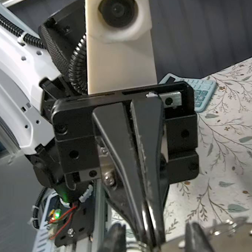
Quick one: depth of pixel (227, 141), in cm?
47.5

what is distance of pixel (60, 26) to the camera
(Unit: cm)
22.2

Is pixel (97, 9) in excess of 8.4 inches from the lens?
nope

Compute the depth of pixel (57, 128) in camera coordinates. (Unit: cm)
17.0

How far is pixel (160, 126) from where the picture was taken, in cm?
14.7

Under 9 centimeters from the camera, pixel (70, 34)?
nope

